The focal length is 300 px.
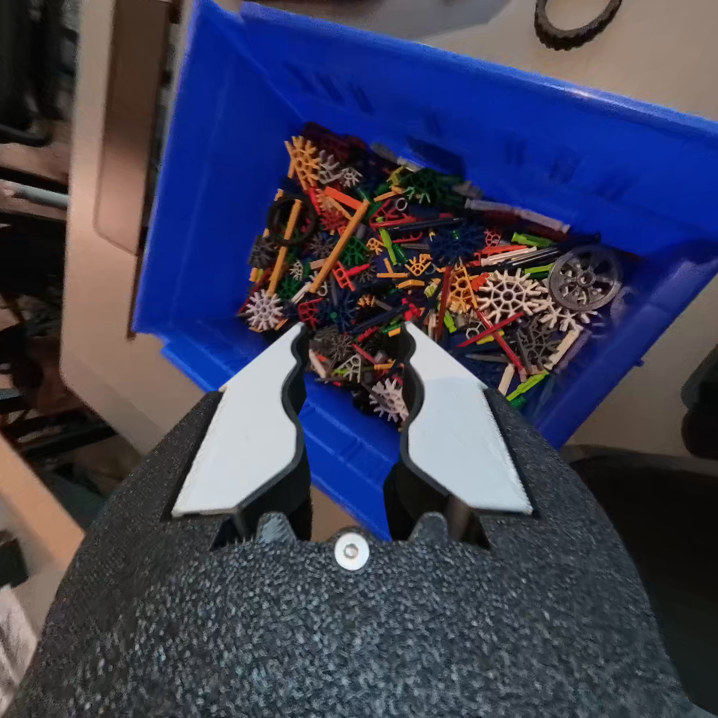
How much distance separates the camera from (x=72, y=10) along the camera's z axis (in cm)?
96.3

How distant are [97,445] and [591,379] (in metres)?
2.692

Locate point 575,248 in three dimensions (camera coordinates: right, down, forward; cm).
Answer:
(12.8, -6.5, 17.8)

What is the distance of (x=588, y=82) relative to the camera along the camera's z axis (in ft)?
0.587

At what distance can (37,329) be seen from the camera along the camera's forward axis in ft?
5.777

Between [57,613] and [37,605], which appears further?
[37,605]

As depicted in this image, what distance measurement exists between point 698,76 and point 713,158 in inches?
4.83

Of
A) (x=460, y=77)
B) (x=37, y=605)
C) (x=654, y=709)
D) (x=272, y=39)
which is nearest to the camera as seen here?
(x=654, y=709)

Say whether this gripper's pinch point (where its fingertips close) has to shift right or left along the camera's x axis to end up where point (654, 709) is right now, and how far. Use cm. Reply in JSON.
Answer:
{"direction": "right", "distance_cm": 3.8}

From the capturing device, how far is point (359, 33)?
0.432 ft

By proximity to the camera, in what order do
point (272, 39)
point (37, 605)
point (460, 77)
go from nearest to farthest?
point (460, 77) < point (272, 39) < point (37, 605)

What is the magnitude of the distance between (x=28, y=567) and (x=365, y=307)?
0.474 meters

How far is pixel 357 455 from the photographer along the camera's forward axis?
211 mm

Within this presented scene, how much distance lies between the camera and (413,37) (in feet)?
0.700

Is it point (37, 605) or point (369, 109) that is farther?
point (37, 605)

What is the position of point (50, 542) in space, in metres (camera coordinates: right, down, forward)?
(-0.316, 0.188, 0.309)

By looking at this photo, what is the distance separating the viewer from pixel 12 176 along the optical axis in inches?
50.01

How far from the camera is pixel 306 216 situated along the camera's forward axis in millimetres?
261

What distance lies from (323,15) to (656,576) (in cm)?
41.3

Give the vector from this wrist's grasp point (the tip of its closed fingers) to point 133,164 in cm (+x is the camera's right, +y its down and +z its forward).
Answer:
(-26.4, -21.3, 20.1)

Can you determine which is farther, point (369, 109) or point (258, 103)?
point (258, 103)

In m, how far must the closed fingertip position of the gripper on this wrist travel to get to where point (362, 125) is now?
0.149

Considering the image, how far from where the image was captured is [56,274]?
5.361ft

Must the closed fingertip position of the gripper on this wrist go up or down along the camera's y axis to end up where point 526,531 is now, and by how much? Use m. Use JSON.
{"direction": "down", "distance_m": 0.049}

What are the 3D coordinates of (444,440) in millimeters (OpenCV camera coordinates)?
(22, 21, 76)

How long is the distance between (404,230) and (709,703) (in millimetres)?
288

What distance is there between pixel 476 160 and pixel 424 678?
8.31 inches
